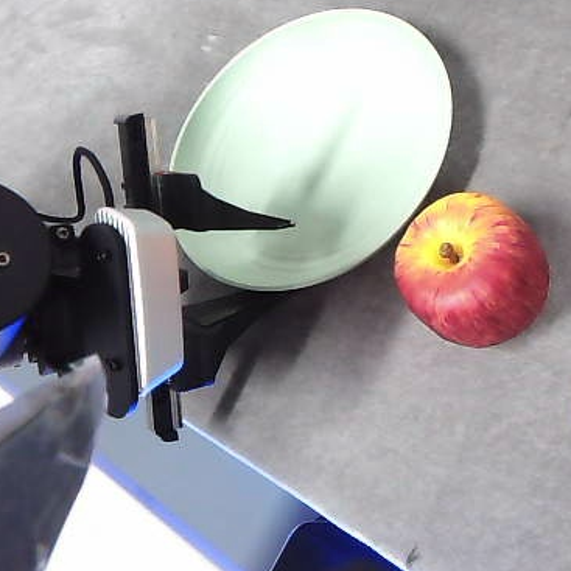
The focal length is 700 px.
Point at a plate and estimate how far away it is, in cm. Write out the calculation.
Pixel: (325, 142)
Edges: (196, 264), (423, 36)
Size in pixels = √((423 - 196)² + (264 - 36)²) = 322 px
Physical size ≈ 20.1 cm
Depth = focal length · physical size / size in pixels = 700 · 20.1 / 322 = 43.7 cm
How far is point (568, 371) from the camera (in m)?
0.34
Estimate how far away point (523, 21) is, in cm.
43.6
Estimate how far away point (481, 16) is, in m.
0.45
